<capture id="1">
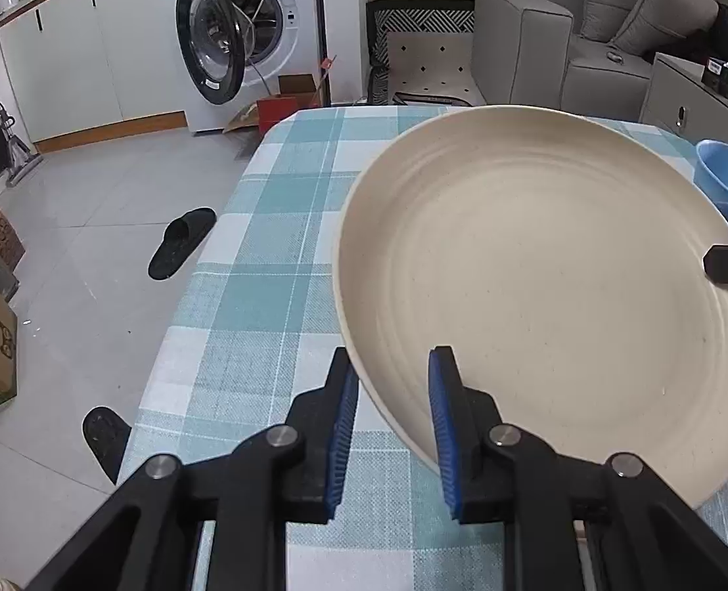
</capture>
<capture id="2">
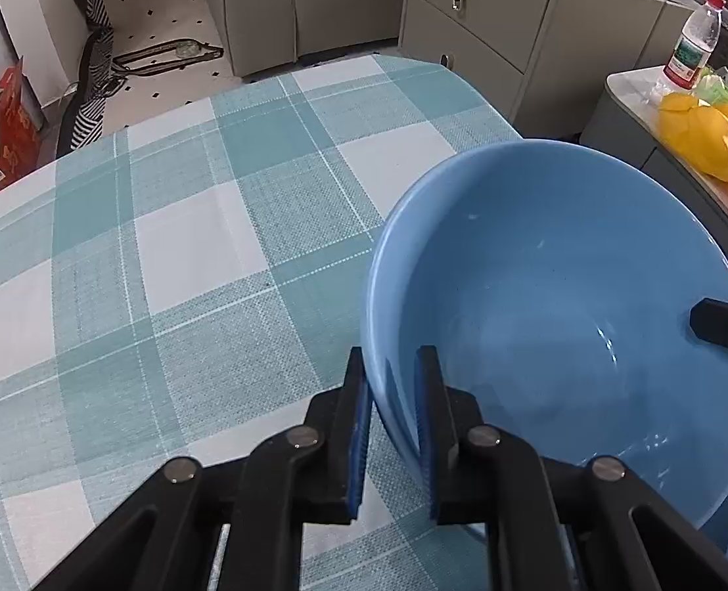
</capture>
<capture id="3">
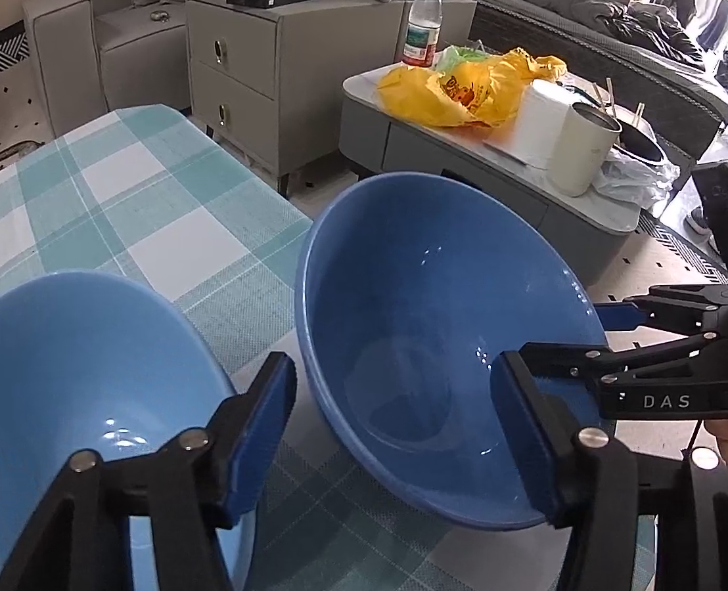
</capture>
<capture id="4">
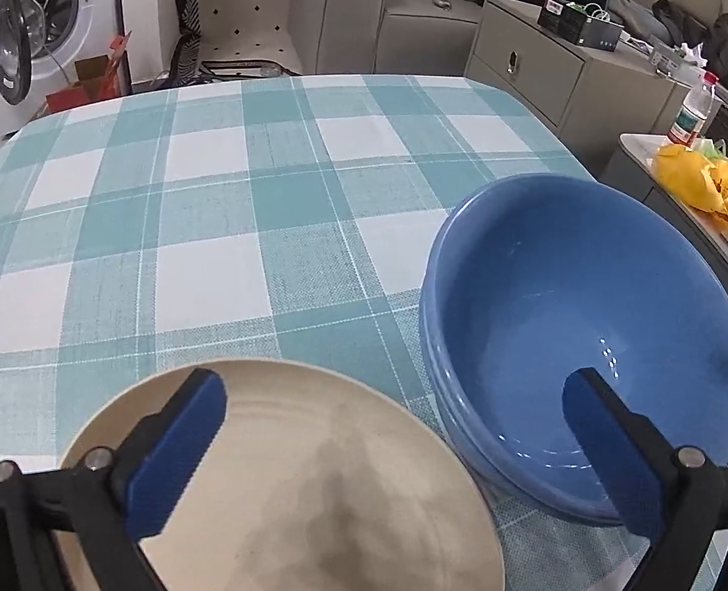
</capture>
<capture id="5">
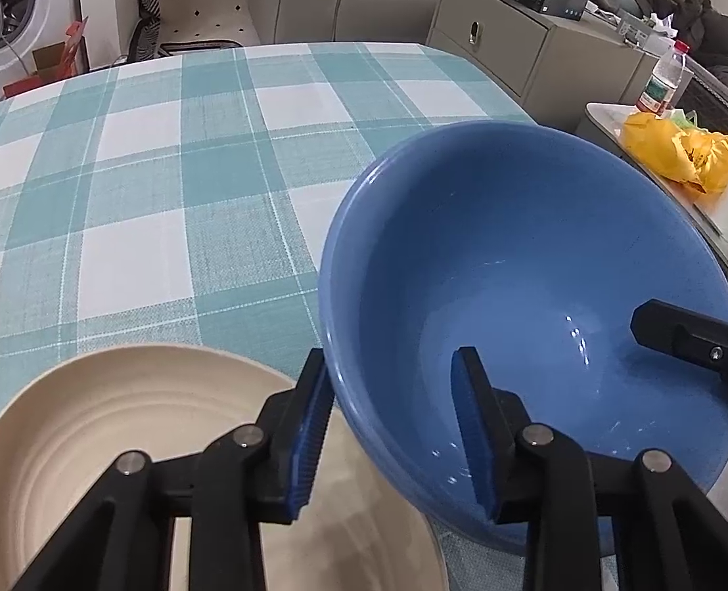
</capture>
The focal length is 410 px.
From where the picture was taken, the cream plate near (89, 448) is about 15 cm away.
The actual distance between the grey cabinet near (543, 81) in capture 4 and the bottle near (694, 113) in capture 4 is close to 36 cm.
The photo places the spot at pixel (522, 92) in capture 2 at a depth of 59 cm.
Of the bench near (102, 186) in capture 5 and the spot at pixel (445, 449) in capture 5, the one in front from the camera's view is the spot at pixel (445, 449) in capture 5.
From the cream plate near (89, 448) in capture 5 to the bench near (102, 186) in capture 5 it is 19 cm.
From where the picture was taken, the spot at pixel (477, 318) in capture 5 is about 18 cm away.
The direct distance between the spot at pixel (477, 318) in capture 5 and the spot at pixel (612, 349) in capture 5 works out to 7 cm.
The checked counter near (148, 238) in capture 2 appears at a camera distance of 23 cm.
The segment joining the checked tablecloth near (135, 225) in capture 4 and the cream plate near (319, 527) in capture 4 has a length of 25 cm.
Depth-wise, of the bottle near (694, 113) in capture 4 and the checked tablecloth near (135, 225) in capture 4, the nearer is the checked tablecloth.
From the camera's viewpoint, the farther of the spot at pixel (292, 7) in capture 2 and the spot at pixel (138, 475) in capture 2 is the spot at pixel (292, 7) in capture 2.
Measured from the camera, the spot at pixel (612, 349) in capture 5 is 17 cm away.
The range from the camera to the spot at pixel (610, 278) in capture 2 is 18 cm.
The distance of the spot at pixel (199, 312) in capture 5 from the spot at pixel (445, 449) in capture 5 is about 15 cm.
